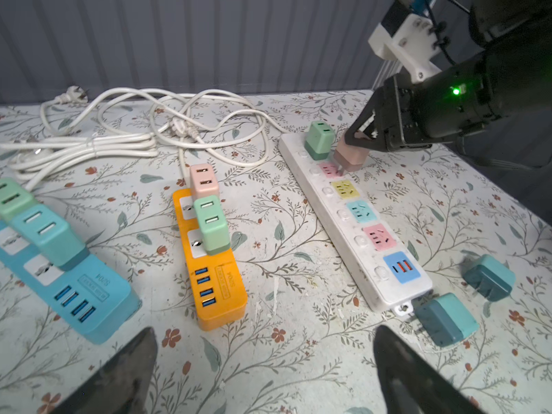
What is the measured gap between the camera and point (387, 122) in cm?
25.2

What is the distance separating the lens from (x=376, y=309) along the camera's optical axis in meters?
0.265

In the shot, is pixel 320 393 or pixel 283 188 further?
pixel 283 188

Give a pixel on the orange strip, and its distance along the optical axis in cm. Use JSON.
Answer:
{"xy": [216, 287], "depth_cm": 22.6}

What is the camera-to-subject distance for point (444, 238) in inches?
14.92

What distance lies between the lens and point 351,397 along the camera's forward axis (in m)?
0.220

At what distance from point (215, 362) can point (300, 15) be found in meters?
0.631

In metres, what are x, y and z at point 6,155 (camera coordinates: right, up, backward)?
(-0.380, 0.069, -0.308)

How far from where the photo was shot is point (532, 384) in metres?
0.263

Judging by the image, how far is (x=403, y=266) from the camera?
289 millimetres

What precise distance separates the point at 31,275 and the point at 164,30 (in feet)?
1.451

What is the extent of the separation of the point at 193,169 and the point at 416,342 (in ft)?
1.003

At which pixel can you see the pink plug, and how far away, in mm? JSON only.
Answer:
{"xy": [350, 157], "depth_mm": 335}

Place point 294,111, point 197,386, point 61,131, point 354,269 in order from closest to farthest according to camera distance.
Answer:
point 197,386, point 354,269, point 61,131, point 294,111

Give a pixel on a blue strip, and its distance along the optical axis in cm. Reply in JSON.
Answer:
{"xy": [77, 283], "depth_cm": 20.1}

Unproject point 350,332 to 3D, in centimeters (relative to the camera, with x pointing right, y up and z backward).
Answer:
(8.0, -12.7, -25.7)

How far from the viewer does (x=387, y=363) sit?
87 mm

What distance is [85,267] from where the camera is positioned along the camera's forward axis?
0.211m

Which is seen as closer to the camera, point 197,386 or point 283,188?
point 197,386

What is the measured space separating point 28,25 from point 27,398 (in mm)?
493
